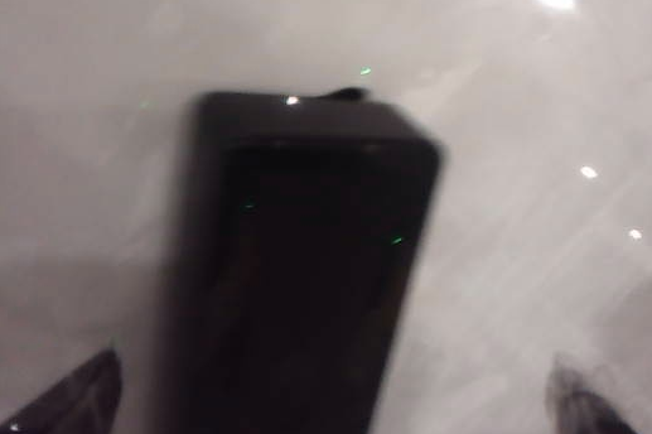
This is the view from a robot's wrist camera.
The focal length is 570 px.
From the fingertips, how far forward (along the gripper axis) is the glossy whiteboard at pixel (x=584, y=120)? A rough figure will do.
=> 9 cm.
Please estimate the fingertips' distance from the black eraser at pixel (x=299, y=258). A rough figure will do.
=> 3 cm.
What is the lateral distance, with direction, from the gripper tips to the glossy whiteboard at pixel (x=584, y=120)? A rough figure will do.
=> Right: 7 cm.
